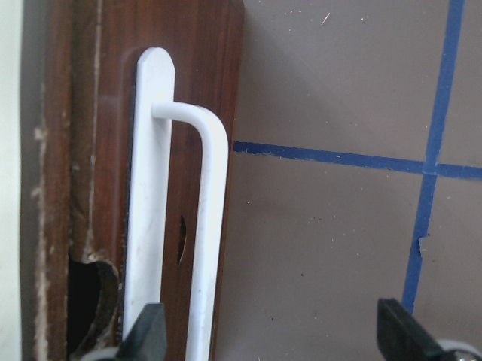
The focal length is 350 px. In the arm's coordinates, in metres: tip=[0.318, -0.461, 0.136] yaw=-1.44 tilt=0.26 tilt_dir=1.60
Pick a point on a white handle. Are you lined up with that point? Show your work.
White handle: at (156, 108)
Where the gripper would land: (302, 235)
Error right in the image ~ -0.040 m
Error up in the image ~ 0.089 m
Image right, in the arm's axes = (cos(yaw), sin(yaw)) = (cos(-1.44), sin(-1.44)) = (0.130, -0.991)
Image up, in the arm's axes = (-sin(yaw), cos(yaw)) = (0.991, 0.130)
Move = error right * image right + error up * image up = -0.040 * (0.130, -0.991) + 0.089 * (0.991, 0.130) = (0.083, 0.051) m
New position = tip + move = (0.318, -0.461) + (0.083, 0.051) = (0.401, -0.410) m
Distance to move = sqrt(0.083**2 + 0.051**2) = 0.097 m
Lined up (within 0.02 m)? 0.097 >= 0.02, so no
